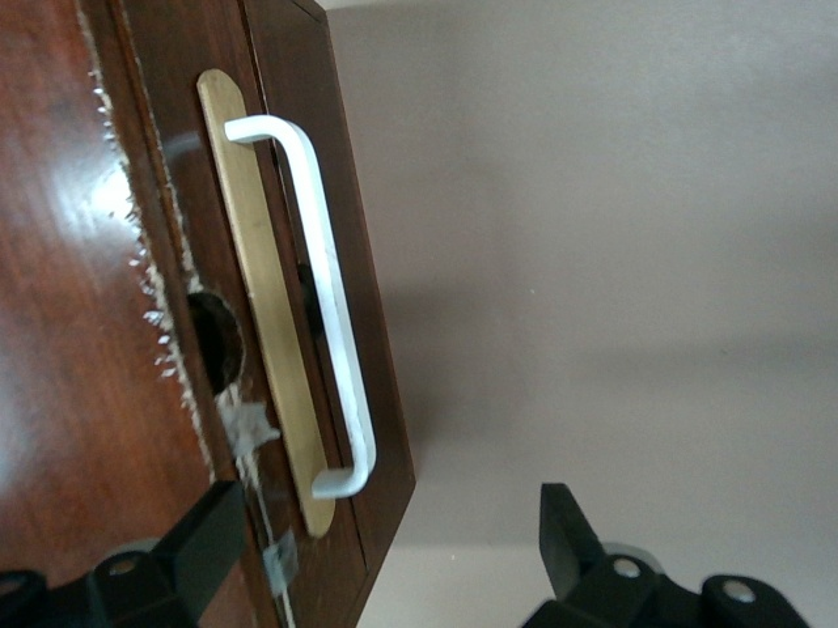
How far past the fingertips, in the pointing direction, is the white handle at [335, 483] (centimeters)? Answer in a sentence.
Projected onto the approach axis, the distance from the fingertips to the white handle at [335, 483] comes to 6.2 centimetres.
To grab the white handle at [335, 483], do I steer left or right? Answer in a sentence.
Relative to my fingers, the white handle at [335, 483] is on my left.
